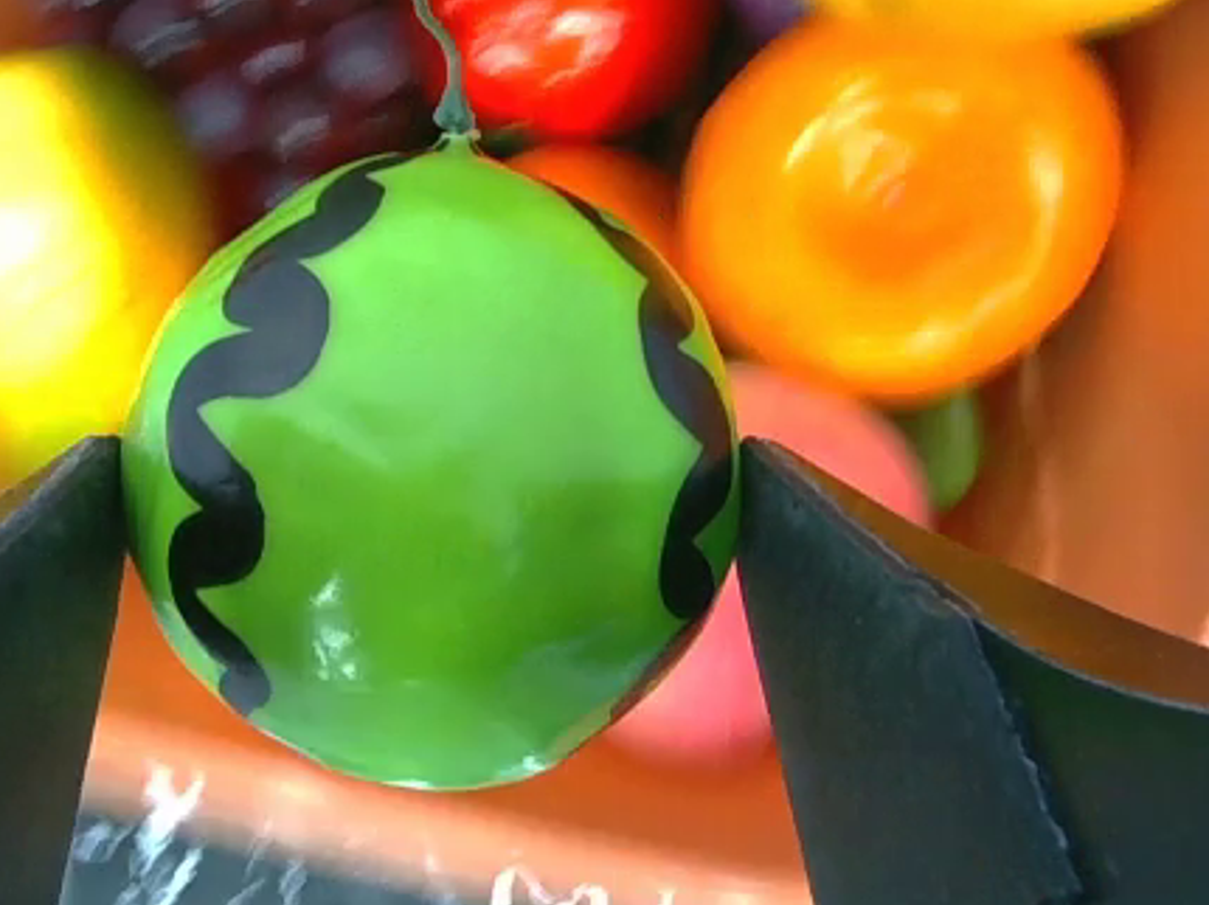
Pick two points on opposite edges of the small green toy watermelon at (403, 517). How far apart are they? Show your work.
Actual span ≈ 7.2 cm
Opposite edges: (267, 731), (598, 212)
Span in the image = √((598 − 267)² + (731 − 212)²) = 616 px
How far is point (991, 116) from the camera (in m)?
0.198
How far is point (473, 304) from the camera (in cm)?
11.7
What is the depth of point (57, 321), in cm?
22.9
